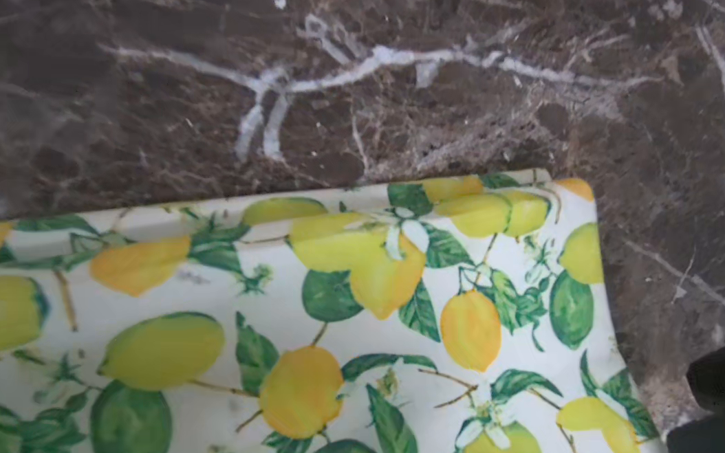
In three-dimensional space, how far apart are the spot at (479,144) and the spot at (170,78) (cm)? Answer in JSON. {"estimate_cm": 10.6}
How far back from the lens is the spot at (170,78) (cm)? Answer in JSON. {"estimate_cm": 16.0}
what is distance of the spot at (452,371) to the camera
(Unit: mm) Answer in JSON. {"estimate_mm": 138}
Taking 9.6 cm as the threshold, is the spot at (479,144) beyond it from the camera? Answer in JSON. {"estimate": true}
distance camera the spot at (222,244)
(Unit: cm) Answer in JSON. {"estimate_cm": 12.3}
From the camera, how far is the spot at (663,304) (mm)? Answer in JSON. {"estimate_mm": 180}
